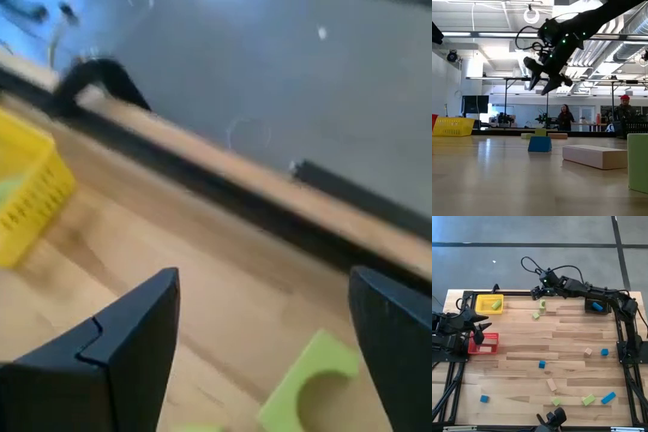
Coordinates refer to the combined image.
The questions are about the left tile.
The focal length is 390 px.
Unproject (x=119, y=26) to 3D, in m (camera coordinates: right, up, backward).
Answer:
(-0.434, 0.852, -1.764)

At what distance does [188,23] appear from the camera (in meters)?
1.666

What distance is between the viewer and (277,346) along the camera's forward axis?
24.3 cm

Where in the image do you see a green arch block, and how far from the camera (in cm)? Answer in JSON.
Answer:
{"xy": [294, 382], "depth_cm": 20.8}

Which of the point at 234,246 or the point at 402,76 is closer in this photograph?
the point at 234,246

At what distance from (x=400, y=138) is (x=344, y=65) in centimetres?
35.8

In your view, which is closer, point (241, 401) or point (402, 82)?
point (241, 401)

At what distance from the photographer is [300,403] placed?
0.708ft

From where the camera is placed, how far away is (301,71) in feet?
4.627

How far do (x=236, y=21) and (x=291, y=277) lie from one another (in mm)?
1580

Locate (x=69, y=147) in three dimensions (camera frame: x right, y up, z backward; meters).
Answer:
(-0.132, 0.061, -0.356)

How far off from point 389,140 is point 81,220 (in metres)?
1.141

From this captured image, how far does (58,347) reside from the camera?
0.213 ft

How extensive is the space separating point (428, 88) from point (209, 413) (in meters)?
1.352

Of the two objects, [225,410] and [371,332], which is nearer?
[371,332]

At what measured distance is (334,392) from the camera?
0.738 feet

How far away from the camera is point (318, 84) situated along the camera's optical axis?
1366 mm

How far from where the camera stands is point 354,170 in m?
1.207
